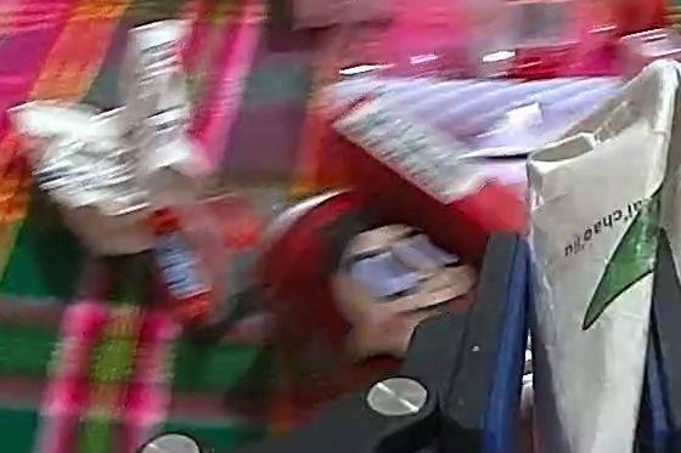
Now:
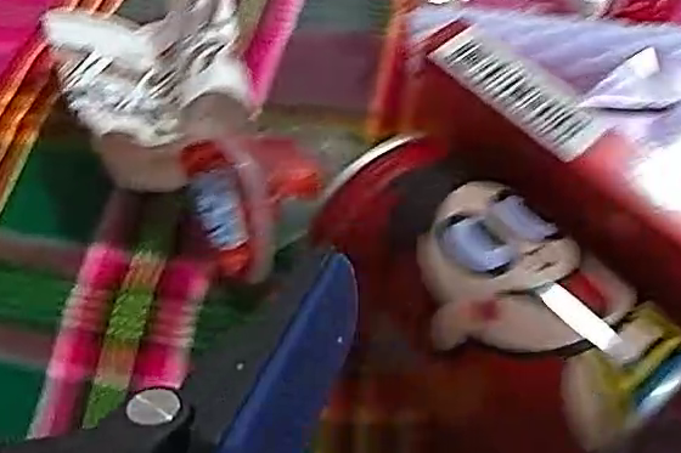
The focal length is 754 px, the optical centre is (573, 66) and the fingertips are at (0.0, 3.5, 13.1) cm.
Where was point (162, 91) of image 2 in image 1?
[129, 167]
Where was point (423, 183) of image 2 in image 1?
[345, 229]
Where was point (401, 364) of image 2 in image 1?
[325, 377]
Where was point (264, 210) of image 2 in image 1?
[222, 261]
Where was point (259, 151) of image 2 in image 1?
[216, 212]
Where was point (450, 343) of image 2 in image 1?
[360, 356]
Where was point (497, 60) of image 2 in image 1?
[398, 124]
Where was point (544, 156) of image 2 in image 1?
[428, 200]
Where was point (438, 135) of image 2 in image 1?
[355, 190]
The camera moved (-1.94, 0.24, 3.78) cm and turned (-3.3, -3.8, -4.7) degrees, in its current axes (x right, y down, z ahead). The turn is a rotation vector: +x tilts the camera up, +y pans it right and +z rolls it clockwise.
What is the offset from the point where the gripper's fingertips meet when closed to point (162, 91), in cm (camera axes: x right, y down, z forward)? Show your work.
Match in image 1: (129, 167)
Lens distortion: too large to triangulate
Estimated depth ≈ 20.2 cm
Right of the camera ≈ -12.3 cm
Down from the camera ≈ 0.7 cm
Offset = (right, down, depth) − fingertips = (-12.3, 0.7, 20.2) − (0.0, 3.5, 13.1) = (-12.3, -2.8, 7.1) cm
Would the fingertips close on that exact spot? no
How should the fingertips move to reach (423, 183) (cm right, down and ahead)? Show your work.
Match in image 1: (345, 229)
Lens distortion: too large to triangulate
Estimated depth ≈ 16.1 cm
Right of the camera = (x − centre x) × depth ÷ focal length = (423 − 573) × 16.1 ÷ 754 = -3.2 cm
Down from the camera = (y − centre y) × depth ÷ focal length = (183 − 66) × 16.1 ÷ 754 = 2.5 cm
Offset = (right, down, depth) − fingertips = (-3.2, 2.5, 16.1) − (0.0, 3.5, 13.1) = (-3.2, -1.0, 3.0) cm
Would the fingertips close on that exact spot? no
